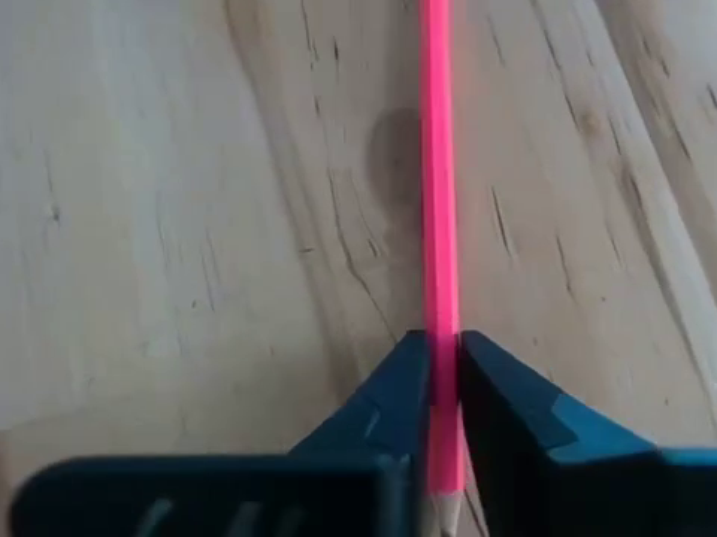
Seen from the camera, the pink pencil at 438,225 lies at a depth of 0.10 m.
The direct distance between the pink pencil at 438,225 and the spot at 130,94 works out to 0.07 m.
Measured in 3D, the distance from the spot at 453,57 to the spot at 593,187 is 0.04 m.
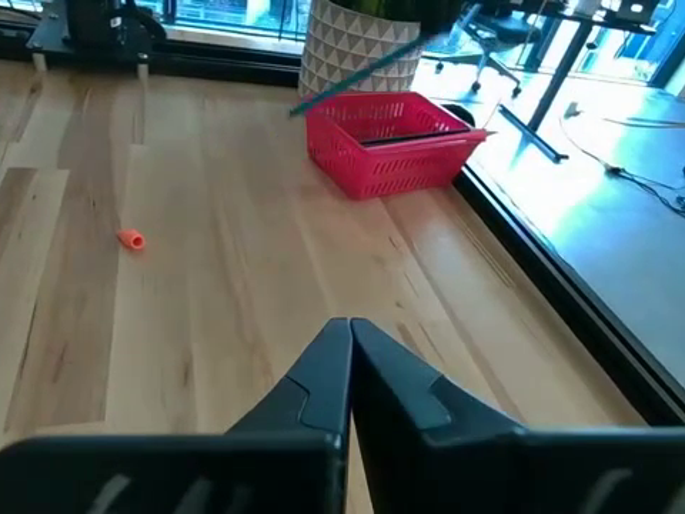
Seen from the camera, the white plant pot at 366,33 lies at a depth of 0.46 m.
The direct distance between the white plant pot at 366,33 and the spot at 10,72 works out to 0.37 m.
Measured in 3D, the distance from the spot at 200,242 to the spot at 193,47 is 0.36 m.
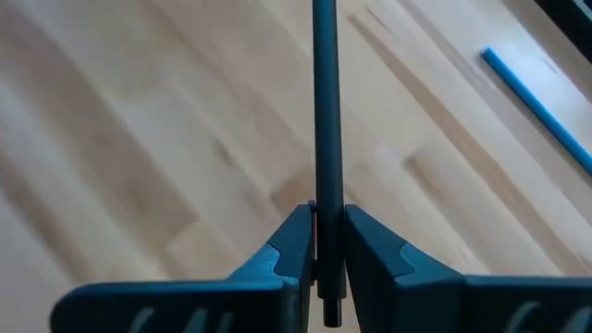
Seen from the camera, the thin dark grey stick at 323,110 lies at a depth of 0.10 m.
The direct distance between the short stub at 329,310 and the thin dark grey stick at 323,110 works out to 0.07 m.
Measured in 3D, the distance from the spot at 86,208 to the spot at 306,180 is 0.15 m.
